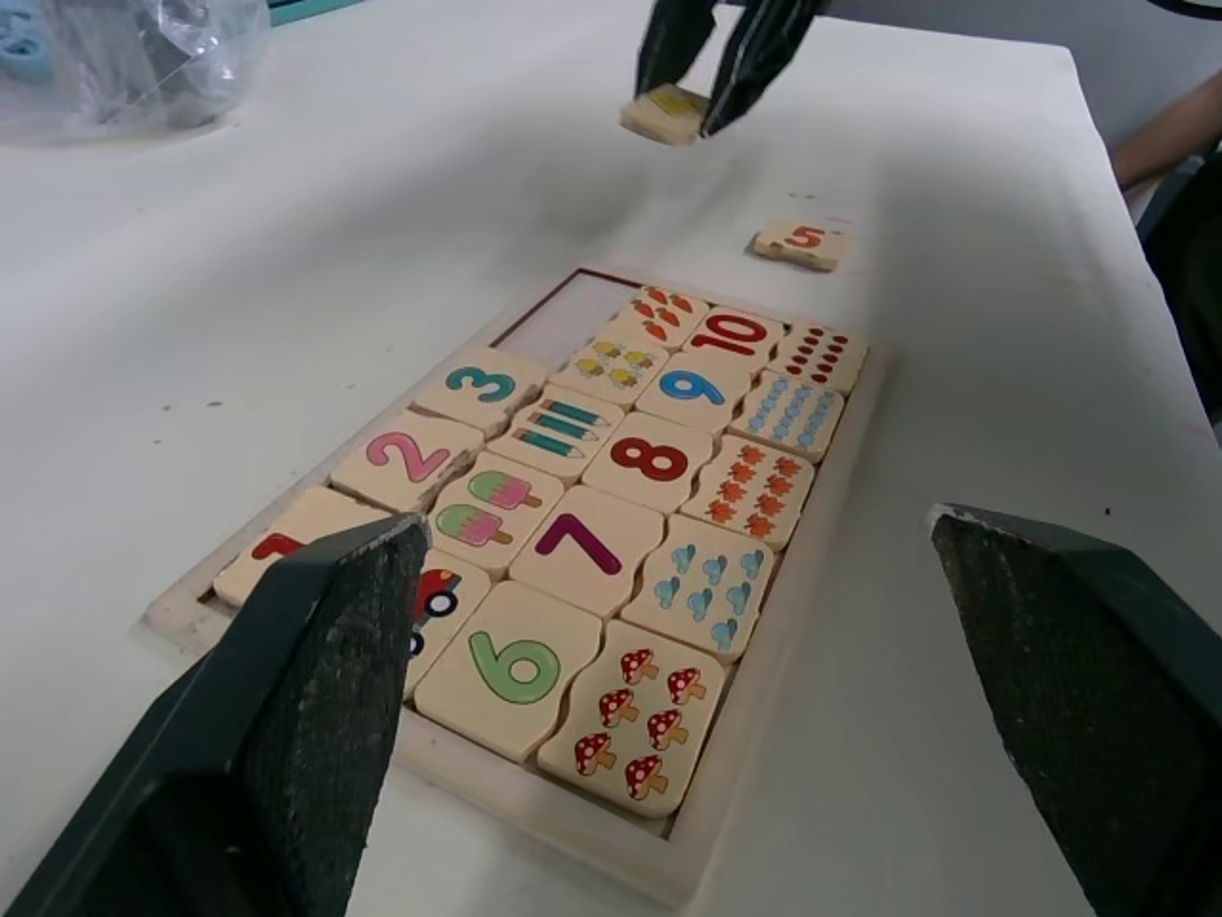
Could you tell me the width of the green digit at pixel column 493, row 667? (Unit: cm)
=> 1.2 centimeters
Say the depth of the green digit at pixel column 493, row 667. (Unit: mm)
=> 154 millimeters
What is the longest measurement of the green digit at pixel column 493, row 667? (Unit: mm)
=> 18 millimeters
